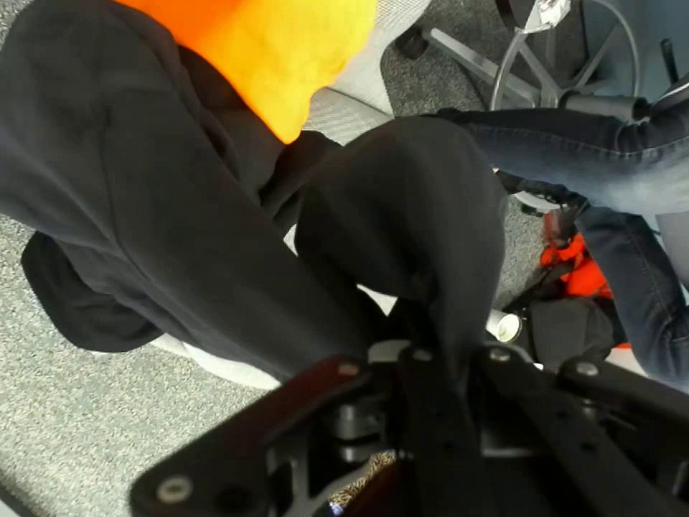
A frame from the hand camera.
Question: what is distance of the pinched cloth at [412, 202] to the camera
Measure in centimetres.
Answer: 15.4

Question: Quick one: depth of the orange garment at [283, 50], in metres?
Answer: 0.339

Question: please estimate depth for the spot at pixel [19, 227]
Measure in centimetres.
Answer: 99.9

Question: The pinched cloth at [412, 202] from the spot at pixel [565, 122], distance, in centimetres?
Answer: 77.4

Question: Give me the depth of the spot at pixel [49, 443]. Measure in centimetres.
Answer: 114.6

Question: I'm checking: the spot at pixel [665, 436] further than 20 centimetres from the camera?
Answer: nope

